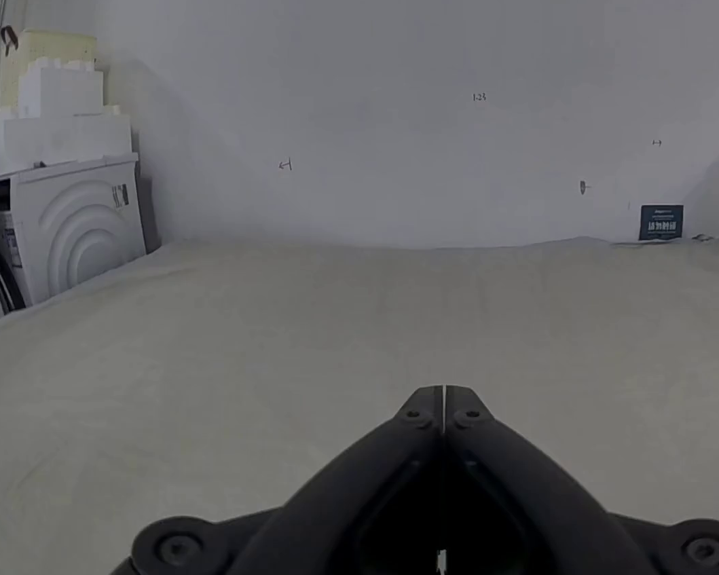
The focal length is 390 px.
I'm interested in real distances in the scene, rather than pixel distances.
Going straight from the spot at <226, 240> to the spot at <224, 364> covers 0.819 m.
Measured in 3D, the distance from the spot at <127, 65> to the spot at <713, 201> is 2.353 m.
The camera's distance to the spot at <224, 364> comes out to 0.595 m.
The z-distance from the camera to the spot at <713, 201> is 0.921 m.
